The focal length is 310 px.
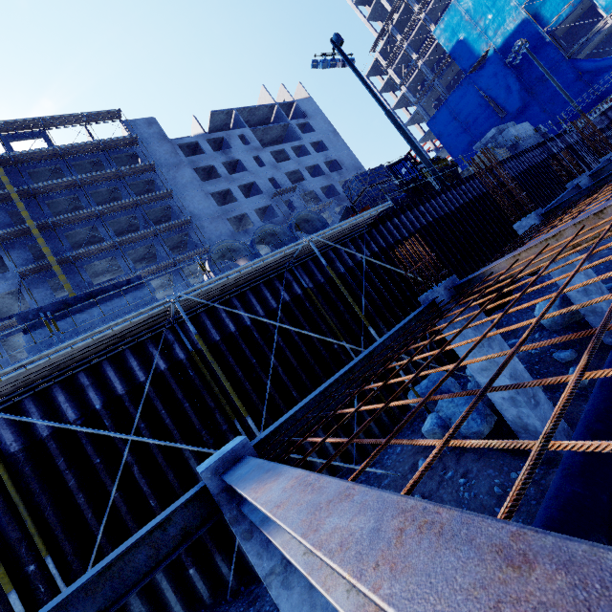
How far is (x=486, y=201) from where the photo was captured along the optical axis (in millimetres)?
16453

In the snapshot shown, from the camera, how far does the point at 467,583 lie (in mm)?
691

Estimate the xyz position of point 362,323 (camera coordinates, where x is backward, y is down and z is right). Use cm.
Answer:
(-1029, 59, 191)

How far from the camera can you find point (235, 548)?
675cm

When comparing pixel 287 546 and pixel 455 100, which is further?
pixel 455 100

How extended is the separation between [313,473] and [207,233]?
37.6 m

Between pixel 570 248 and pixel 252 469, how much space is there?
16.6 ft

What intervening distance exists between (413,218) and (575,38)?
1884 inches

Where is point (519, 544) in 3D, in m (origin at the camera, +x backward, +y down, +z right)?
(-0.70, 0.54, 0.49)

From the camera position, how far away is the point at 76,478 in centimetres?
627

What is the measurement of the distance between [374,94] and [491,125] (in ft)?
120

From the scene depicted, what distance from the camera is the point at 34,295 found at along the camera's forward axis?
90.0 feet

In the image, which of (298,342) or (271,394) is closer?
(271,394)

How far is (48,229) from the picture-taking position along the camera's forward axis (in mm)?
29516

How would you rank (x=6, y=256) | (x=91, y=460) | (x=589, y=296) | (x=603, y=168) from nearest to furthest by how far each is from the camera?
(x=91, y=460)
(x=589, y=296)
(x=603, y=168)
(x=6, y=256)

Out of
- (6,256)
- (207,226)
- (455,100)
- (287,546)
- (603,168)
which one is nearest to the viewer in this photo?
(287,546)

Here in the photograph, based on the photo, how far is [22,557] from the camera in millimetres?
5582

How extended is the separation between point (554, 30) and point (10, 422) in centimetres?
5851

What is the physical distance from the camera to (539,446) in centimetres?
108

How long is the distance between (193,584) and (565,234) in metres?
9.29

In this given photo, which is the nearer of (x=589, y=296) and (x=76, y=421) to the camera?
(x=76, y=421)

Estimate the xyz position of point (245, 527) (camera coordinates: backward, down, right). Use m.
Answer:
(-3.29, 2.38, -0.65)

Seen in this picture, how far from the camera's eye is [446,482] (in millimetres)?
6152
